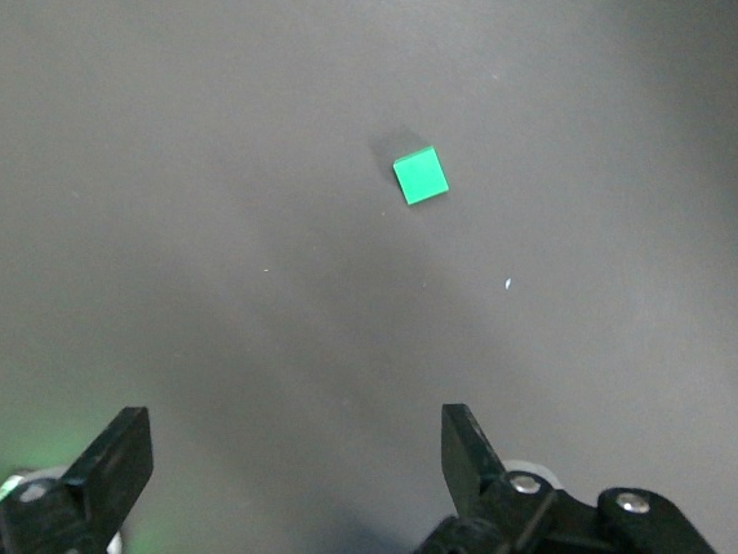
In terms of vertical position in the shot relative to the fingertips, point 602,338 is further up.
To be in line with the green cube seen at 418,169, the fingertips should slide 8 centimetres to the right.
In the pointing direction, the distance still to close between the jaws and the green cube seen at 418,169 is 25 centimetres.
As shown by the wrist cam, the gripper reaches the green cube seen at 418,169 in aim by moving up.
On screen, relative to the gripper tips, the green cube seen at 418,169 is higher.
